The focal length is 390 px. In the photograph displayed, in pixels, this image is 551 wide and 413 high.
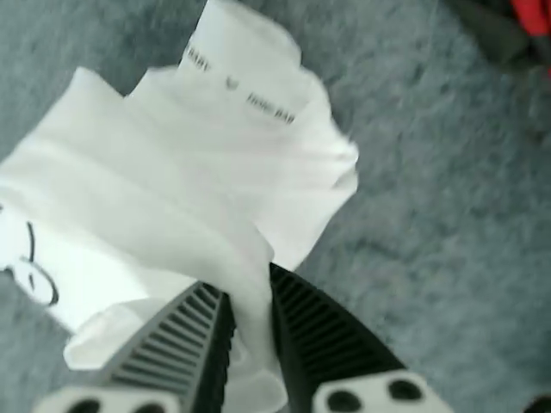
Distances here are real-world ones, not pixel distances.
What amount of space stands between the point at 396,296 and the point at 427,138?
8.8 centimetres

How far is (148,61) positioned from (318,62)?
0.294ft

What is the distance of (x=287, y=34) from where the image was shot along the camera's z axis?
0.197 meters

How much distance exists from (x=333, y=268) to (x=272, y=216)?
0.168ft

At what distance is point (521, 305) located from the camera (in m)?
0.214

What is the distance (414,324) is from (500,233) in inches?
2.67

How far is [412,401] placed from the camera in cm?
7.0

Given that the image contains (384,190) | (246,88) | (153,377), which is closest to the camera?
(153,377)

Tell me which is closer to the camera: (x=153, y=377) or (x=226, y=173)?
(x=153, y=377)

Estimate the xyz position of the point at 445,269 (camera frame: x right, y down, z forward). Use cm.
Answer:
(9.4, 3.4, 21.3)

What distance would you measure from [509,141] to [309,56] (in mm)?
113

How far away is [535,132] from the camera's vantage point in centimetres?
20.3

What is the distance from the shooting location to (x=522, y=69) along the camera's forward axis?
198 millimetres

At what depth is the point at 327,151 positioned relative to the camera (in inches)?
7.40

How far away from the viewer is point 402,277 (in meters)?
0.215

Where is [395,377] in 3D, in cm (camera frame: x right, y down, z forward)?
(2.3, 3.2, 7.4)

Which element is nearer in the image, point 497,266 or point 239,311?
point 239,311

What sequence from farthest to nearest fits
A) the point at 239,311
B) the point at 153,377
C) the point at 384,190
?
the point at 384,190 → the point at 239,311 → the point at 153,377

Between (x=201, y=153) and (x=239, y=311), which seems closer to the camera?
(x=239, y=311)

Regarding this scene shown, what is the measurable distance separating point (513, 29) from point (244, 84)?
0.403ft

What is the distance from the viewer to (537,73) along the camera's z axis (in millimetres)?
199

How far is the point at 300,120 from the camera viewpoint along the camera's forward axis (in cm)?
18.6

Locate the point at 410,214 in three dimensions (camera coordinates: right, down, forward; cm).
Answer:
(7.4, 0.4, 21.0)
